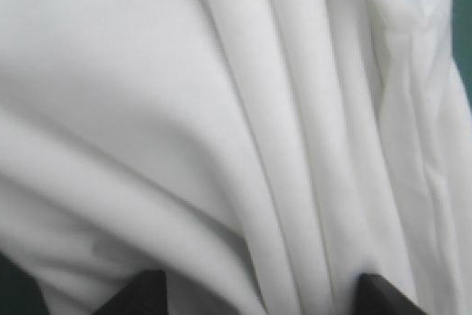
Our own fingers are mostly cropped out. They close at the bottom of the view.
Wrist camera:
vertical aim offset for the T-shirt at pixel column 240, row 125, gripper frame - Up by 0.047m
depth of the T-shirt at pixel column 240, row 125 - 0.115m
